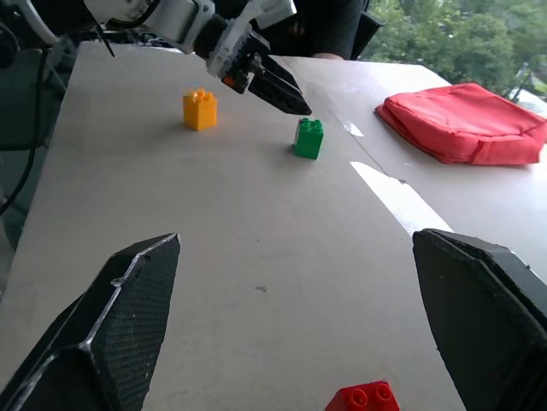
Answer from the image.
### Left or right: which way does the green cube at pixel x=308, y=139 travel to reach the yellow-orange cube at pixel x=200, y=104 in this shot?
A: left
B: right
A

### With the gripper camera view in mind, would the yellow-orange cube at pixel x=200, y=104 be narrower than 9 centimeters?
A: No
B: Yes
B

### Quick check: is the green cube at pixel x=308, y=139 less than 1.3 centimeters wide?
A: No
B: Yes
A

